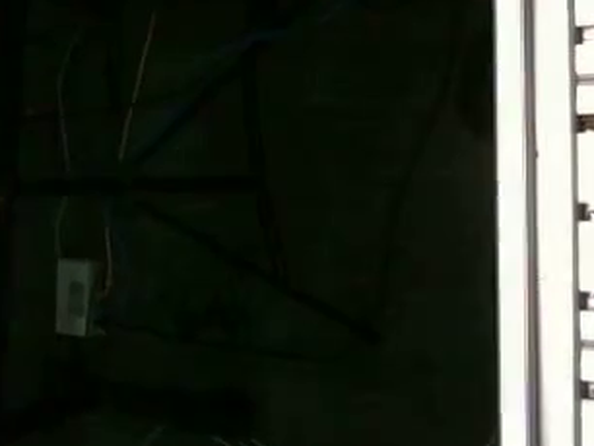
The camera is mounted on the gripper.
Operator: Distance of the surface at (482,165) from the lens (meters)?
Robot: ~1.163 m
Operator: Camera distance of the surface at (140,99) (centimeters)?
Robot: ~152.6 cm
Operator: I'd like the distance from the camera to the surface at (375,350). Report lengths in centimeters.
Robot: ~126.4 cm
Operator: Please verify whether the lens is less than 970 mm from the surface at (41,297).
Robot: nope
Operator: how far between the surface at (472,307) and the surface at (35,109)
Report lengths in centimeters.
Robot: ~104.2 cm
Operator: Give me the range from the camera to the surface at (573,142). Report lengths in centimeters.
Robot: ~31.9 cm
